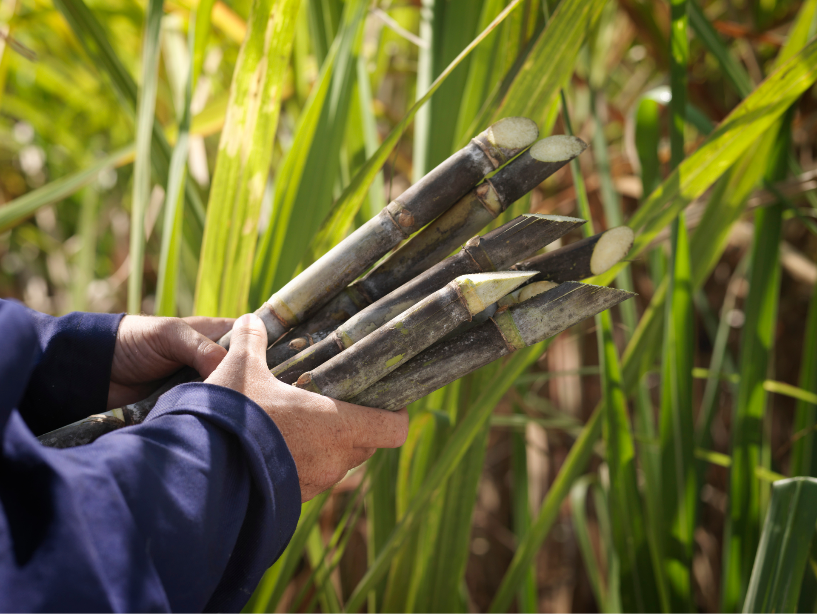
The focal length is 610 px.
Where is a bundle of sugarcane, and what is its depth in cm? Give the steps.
Pixel: (408, 265)
Edge pixels: (53, 445), (584, 146)
Apparent size = √((584 - 53)² + (445 - 146)²) = 609 px
Physical size ≈ 43.0 cm
Depth = focal length · physical size / apparent size = 610 · 43.0 / 609 = 43.1 cm
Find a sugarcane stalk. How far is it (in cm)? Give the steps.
Pixel: (434, 240)
Edge pixels: (267, 363), (581, 140)
Apparent size = √((581 - 267)² + (363 - 140)²) = 385 px
Physical size ≈ 28.7 cm
Depth = focal length · physical size / apparent size = 610 · 28.7 / 385 = 45.5 cm
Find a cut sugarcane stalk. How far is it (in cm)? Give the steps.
Pixel: (393, 225)
Edge pixels: (224, 345), (532, 122)
Apparent size = √((532 - 224)² + (345 - 122)²) = 380 px
Physical size ≈ 27.7 cm
Depth = focal length · physical size / apparent size = 610 · 27.7 / 380 = 44.5 cm
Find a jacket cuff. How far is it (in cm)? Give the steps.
Pixel: (251, 440)
Edge pixels: (190, 384), (300, 515)
Apparent size = √((300 - 190)² + (515 - 384)²) = 171 px
Physical size ≈ 10.7 cm
Depth = focal length · physical size / apparent size = 610 · 10.7 / 171 = 38.2 cm
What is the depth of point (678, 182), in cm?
52.3
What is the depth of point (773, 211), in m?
0.64
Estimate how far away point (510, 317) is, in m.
0.41
